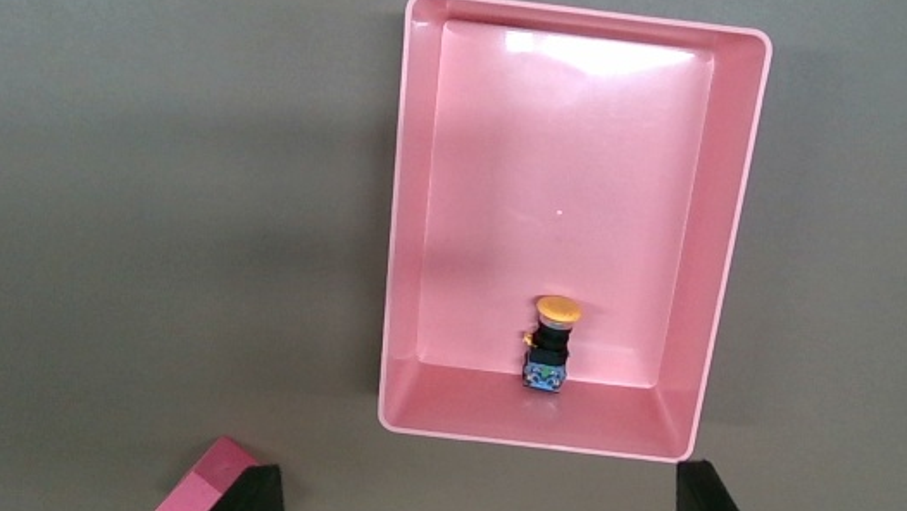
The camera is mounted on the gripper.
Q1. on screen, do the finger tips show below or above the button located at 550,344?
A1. In the image, the finger tips are below the button located at 550,344.

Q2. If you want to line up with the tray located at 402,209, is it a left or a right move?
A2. Left.

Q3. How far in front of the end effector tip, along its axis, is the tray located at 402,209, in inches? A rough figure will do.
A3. 14 inches.

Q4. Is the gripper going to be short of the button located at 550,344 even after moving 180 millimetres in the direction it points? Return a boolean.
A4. True

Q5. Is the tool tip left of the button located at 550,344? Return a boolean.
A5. True

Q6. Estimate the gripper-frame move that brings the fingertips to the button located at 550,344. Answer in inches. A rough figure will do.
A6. 1 inch right; 3 inches down; 16 inches forward.

